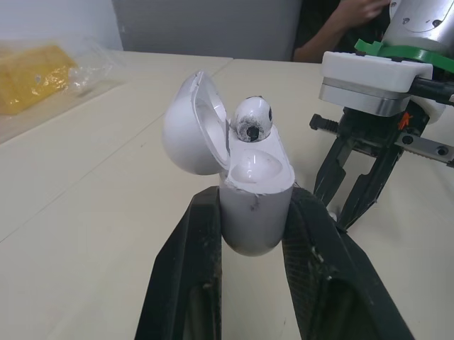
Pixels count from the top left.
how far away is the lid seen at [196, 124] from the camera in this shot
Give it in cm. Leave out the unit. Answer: 6.8
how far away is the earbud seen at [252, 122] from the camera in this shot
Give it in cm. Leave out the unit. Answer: 8.4
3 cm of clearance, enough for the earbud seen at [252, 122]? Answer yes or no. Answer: yes
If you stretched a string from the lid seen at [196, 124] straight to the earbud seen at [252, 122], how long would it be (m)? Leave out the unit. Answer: 0.022
